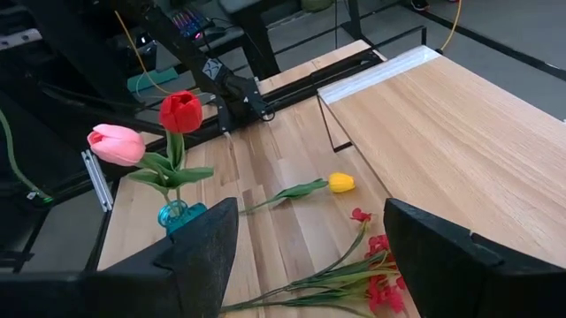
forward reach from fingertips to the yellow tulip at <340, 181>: 35.2 cm.
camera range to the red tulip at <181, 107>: 21.7 cm.
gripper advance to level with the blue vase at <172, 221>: 26.7 cm.
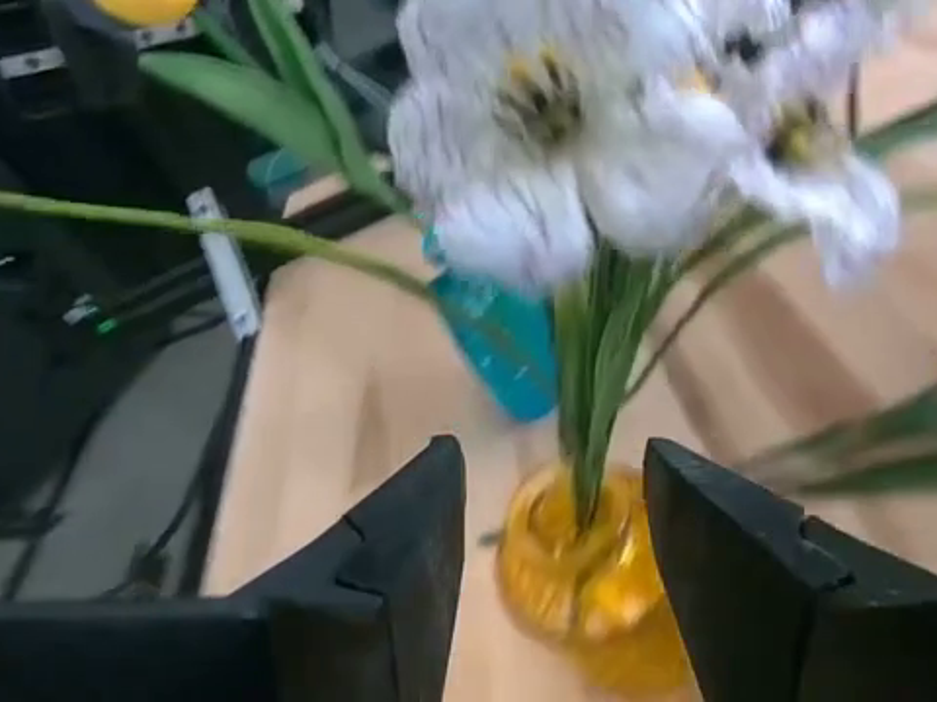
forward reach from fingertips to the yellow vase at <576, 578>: 8.0 cm.
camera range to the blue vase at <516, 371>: 35.3 cm.
